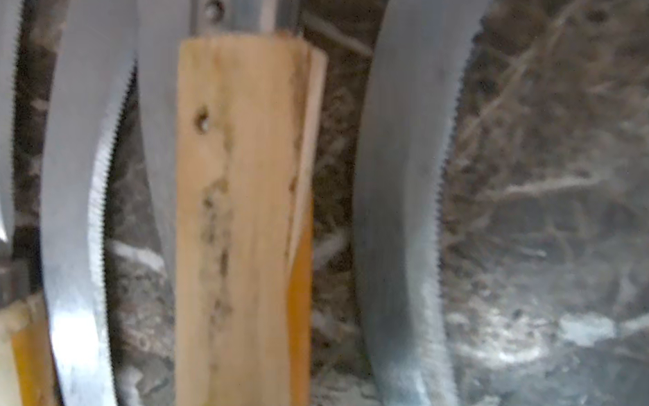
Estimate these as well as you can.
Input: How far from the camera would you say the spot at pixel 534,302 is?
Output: 9.5 centimeters
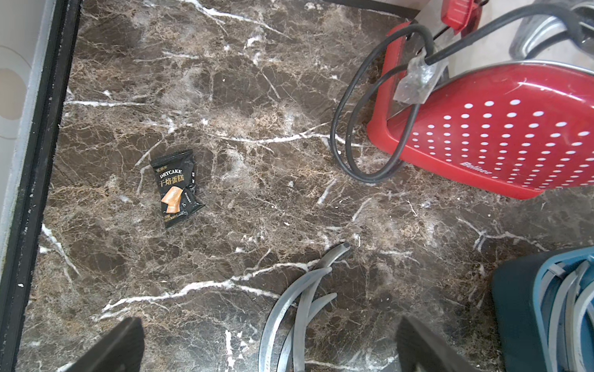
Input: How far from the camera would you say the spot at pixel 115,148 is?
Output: 30.1 centimeters
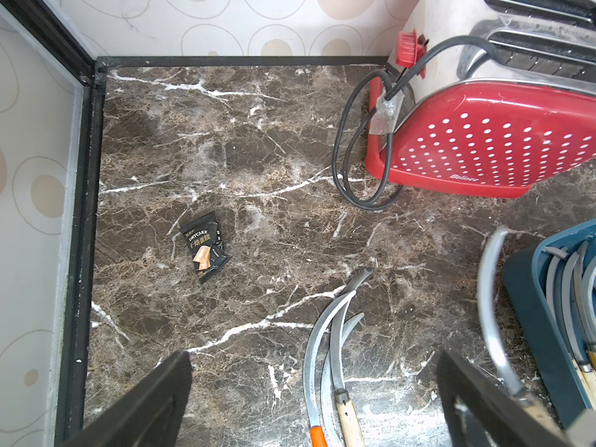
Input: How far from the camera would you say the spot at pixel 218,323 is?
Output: 34.7 centimeters
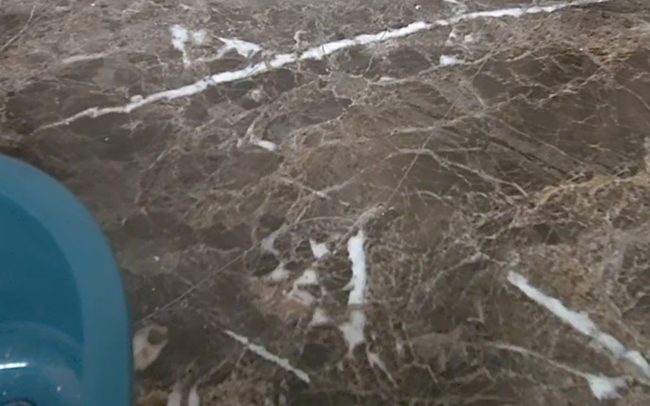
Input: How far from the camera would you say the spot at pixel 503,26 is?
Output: 25.9 centimeters
